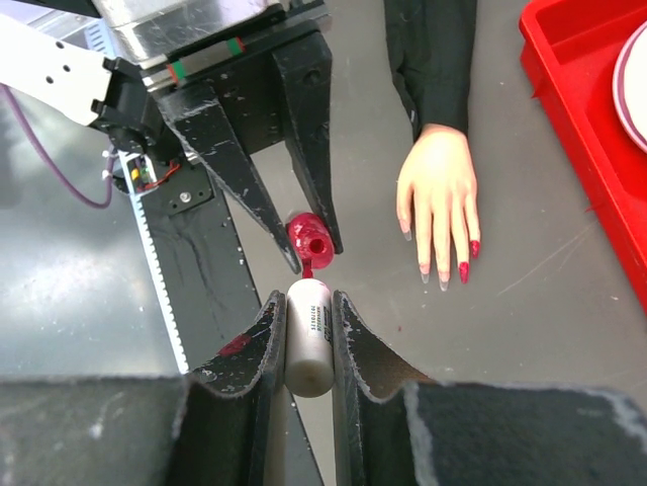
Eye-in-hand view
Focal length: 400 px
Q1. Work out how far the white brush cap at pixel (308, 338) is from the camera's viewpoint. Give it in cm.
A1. 11.6 cm

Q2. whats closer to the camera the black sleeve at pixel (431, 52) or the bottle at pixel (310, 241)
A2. The bottle

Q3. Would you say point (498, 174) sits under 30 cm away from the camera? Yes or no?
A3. No

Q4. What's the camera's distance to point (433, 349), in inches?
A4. 17.7 in

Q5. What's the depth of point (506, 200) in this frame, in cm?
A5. 45.9 cm

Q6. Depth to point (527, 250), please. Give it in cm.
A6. 44.7 cm

